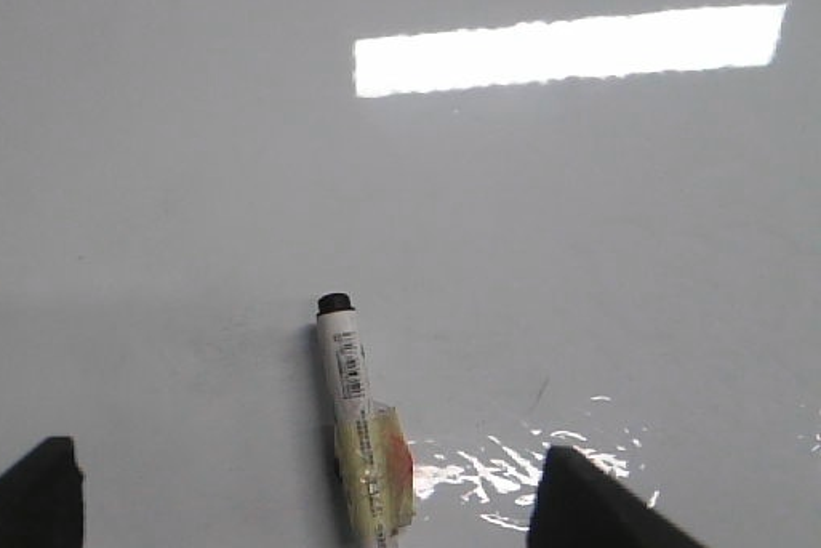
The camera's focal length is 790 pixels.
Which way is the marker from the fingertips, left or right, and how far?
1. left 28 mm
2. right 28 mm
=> 2. right 28 mm
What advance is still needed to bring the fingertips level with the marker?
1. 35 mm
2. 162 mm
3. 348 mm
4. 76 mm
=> 2. 162 mm
